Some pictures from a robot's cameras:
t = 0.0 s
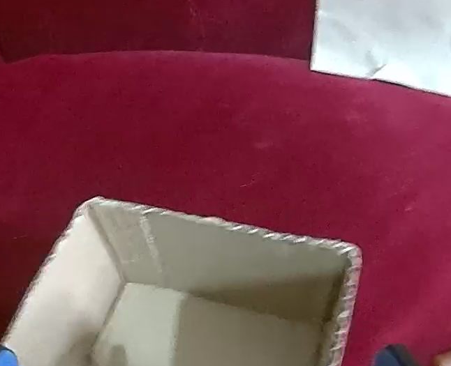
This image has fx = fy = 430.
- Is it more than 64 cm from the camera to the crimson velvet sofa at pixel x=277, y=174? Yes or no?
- no
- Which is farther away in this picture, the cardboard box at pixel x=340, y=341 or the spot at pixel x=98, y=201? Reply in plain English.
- The spot at pixel x=98, y=201 is farther.
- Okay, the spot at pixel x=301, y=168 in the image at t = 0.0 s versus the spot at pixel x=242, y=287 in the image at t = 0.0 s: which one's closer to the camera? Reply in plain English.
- Should be the spot at pixel x=242, y=287 in the image at t = 0.0 s.
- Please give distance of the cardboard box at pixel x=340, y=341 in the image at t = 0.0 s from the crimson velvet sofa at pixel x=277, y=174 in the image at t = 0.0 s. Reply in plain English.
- 15.9 cm
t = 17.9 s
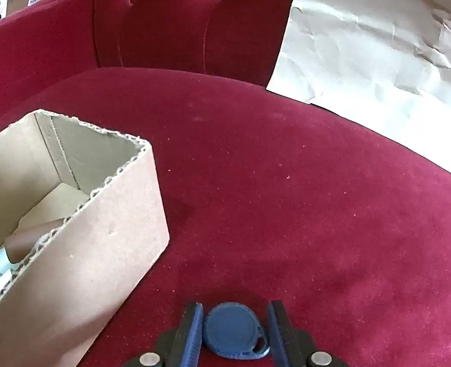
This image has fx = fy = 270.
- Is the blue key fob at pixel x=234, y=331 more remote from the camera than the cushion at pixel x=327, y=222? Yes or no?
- no
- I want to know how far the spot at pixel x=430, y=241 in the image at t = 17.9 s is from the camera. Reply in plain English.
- Somewhere near 14.4 cm.
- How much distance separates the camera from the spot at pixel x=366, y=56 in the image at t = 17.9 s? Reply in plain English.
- It's 24.8 cm away.
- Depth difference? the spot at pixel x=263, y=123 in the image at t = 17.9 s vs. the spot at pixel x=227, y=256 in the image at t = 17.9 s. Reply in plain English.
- 10.6 cm more distance.
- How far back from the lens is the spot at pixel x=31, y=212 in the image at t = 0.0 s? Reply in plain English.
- Looks like 28.0 cm.
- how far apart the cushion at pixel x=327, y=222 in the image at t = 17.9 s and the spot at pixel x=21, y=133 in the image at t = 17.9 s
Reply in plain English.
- Looks like 21.0 cm.
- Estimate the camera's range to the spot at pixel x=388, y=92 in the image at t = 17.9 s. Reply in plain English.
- The camera is 24.9 cm from the spot at pixel x=388, y=92 in the image at t = 17.9 s.
